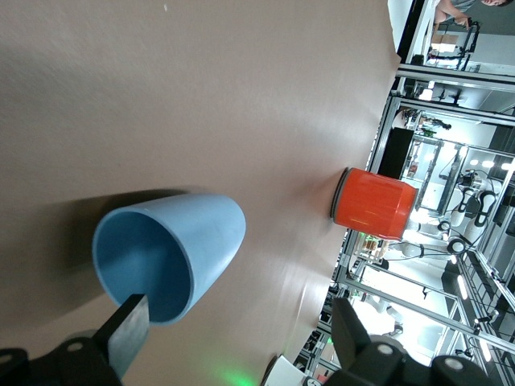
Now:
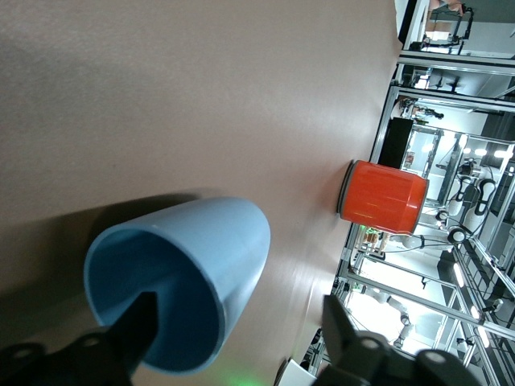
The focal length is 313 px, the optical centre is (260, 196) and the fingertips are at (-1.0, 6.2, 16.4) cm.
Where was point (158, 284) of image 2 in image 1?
[151, 257]
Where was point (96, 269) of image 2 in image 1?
[102, 243]
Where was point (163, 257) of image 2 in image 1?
[154, 236]
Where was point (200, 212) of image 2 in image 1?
[185, 203]
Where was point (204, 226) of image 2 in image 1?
[186, 213]
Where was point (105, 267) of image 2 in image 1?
[109, 241]
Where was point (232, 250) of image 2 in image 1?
[207, 234]
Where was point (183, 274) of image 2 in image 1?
[169, 250]
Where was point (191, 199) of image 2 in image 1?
[180, 193]
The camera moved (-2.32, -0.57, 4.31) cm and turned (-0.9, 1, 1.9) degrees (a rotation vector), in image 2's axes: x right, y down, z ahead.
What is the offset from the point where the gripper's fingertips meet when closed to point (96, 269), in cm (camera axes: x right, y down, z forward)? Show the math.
Same point in image 1: (102, 243)
Lens distortion: small
Corrected for the turn = (102, 243) rotated by (0.9, -1, -1.9) degrees = (97, 244)
Disparity in y = 244 - 269 = -25 px
Pixels from centre = 244 - 196 = 48 px
Depth = (focal length · move down - pixels from centre · move ahead) / disparity = (313 · (-0.57) - 48 · 4.31) / (-25) = (-178.41 - 206.88) / (-25) = -385.29 / (-25) = 15.4 cm
Right of the camera = (x - centre x) · depth / focal length = (96 - 260) · 15.4 / 313 = -8.1 cm
Down from the camera = (y - centre y) · depth / focal length = (269 - 196) · 15.4 / 313 = 3.6 cm
Offset = (right, down, depth) - fingertips = (-8.1, 3.6, 15.4) - (-1.0, 6.2, 16.4) = (-7.1, -2.6, -1.0) cm
Between the fingers? no
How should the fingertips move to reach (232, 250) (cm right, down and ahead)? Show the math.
Same point in image 1: (207, 234)
Lens distortion: small
Corrected for the turn = (207, 234) rotated by (0.9, -1, -1.9) degrees = (203, 231)
Disparity in x = 203 - 232 = -29 px
Pixels from centre = 203 - 260 = -57 px
Depth = (focal length · move right - pixels from centre · move ahead) / disparity = (313 · (-2.32) - (-57) · 4.31) / (-29) = (-726.16 - (-245.67)) / (-29) = -480.49 / (-29) = 16.6 cm
Right of the camera = (x - centre x) · depth / focal length = (232 - 260) · 16.6 / 313 = -1.5 cm
Down from the camera = (y - centre y) · depth / focal length = (250 - 196) · 16.6 / 313 = 2.9 cm
Offset = (right, down, depth) - fingertips = (-1.5, 2.9, 16.6) - (-1.0, 6.2, 16.4) = (-0.5, -3.3, 0.2) cm
Between the fingers? no
